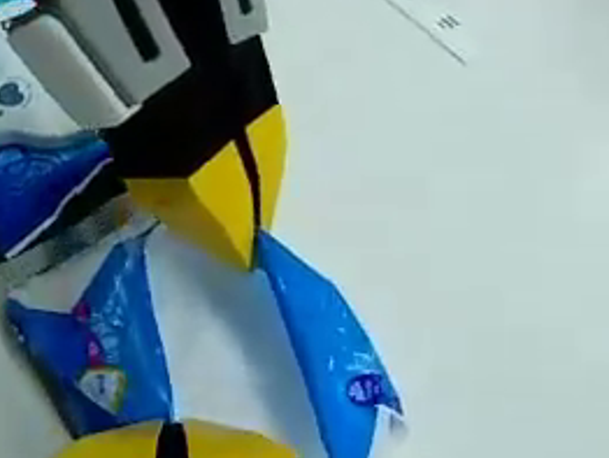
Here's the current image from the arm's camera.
### Where in the image do you see any blue-and-white crinkly plastic soft pack, and how far from the camera (in meters)?
<324, 359>, 0.153 m

